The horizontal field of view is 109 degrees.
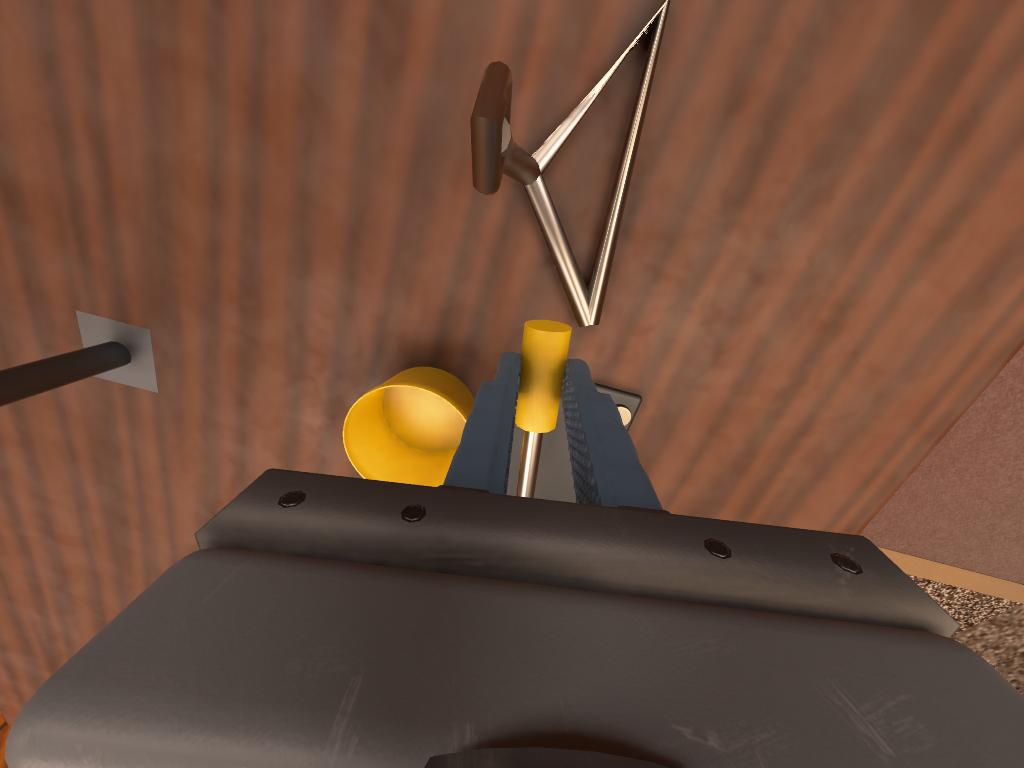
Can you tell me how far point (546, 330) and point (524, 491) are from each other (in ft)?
0.357

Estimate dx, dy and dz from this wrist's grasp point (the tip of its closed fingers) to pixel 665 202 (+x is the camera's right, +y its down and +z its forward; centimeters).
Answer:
(8.7, -11.8, 4.0)

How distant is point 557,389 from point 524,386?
19mm

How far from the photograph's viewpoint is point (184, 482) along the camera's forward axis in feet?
1.207

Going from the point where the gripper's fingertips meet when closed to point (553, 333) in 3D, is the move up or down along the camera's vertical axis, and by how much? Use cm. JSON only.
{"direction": "up", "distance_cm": 2.1}

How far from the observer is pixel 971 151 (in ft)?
0.746

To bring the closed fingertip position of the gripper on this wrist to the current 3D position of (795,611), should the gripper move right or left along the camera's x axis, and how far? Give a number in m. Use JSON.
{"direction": "right", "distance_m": 0.030}

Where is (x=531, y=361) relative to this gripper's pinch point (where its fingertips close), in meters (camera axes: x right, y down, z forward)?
(-0.006, -0.007, -0.011)

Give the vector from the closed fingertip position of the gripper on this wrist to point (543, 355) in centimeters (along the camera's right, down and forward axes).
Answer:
(0.0, -1.0, -1.5)

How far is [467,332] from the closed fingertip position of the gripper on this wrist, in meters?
0.105

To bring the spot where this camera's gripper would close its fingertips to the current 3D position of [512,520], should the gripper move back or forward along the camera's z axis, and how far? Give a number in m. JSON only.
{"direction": "back", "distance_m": 0.136}

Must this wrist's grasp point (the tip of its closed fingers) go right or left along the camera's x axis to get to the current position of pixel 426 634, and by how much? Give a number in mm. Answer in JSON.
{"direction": "left", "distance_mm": 29}

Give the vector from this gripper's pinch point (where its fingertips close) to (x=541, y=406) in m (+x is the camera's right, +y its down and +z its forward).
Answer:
(0.000, 0.017, -0.004)

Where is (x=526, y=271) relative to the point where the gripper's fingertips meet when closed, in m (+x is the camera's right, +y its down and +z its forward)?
(-0.006, -0.078, 0.063)

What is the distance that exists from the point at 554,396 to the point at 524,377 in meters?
0.020

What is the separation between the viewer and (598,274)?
0.253 metres

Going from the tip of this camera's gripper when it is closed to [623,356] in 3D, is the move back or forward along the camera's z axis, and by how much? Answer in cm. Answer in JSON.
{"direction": "forward", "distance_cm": 8.4}

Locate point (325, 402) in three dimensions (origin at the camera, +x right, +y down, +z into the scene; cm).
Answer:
(-16.5, 1.6, 32.3)

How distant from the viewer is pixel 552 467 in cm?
32.6

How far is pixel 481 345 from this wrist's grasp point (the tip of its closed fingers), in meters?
0.100
